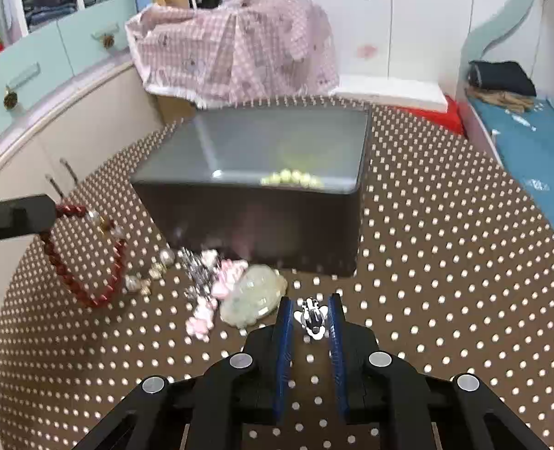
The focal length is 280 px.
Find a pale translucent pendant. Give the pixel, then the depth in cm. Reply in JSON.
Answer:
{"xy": [254, 294], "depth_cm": 16.3}

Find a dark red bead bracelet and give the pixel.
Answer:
(83, 264)

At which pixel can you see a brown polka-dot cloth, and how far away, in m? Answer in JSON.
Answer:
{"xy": [451, 255], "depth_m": 0.165}

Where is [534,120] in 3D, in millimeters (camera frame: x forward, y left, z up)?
(798, -1105, 488)

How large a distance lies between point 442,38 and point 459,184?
1.370 metres

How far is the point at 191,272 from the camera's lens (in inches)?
7.39

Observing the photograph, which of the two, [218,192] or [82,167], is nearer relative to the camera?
[218,192]

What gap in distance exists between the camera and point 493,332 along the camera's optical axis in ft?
0.399

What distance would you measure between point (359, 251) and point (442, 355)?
0.282 ft

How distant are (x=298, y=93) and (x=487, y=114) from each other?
79.0 centimetres

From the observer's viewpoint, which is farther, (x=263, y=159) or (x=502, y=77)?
(x=502, y=77)

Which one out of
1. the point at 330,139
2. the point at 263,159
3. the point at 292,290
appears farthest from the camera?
the point at 263,159

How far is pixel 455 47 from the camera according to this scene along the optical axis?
101.1cm

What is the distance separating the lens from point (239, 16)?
0.661m

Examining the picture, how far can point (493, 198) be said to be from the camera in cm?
19.1

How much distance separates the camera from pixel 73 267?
0.223 metres

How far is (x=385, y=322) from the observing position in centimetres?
14.5

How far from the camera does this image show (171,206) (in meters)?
0.171

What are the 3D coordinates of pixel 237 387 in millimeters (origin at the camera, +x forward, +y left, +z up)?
(69, 12, -45)

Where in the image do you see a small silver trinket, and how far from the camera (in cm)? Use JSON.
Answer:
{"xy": [312, 318], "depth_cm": 15.2}

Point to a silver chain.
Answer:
(197, 271)

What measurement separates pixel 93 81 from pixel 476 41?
165.0 cm
